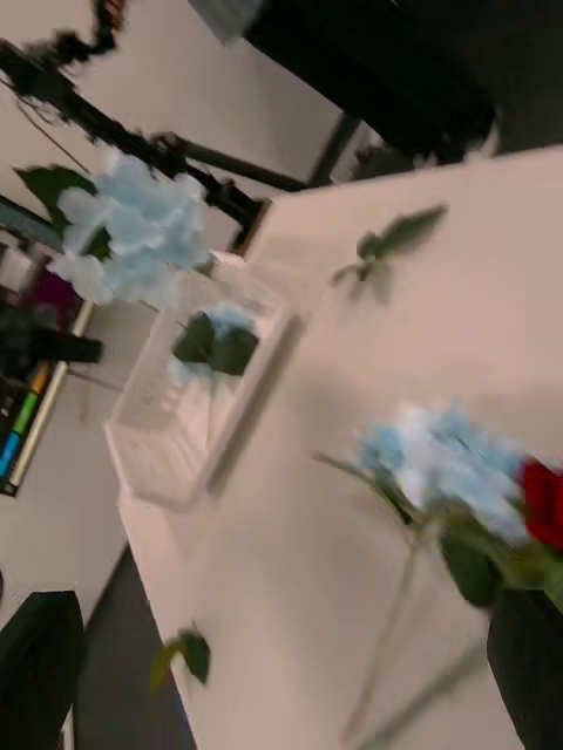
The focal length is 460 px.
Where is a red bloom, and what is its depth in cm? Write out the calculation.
Location: (542, 490)
Edge pixels: (542, 465), (542, 541)
Size in the image = 541 − 465 = 76 px
Actual size ≈ 4.3 cm
Distance from the camera = focal length × actual size ÷ size in the image = 460 × 4.3 ÷ 76 = 26.0 cm
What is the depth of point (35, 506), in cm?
244.5
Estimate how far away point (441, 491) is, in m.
0.315
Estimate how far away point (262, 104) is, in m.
2.361
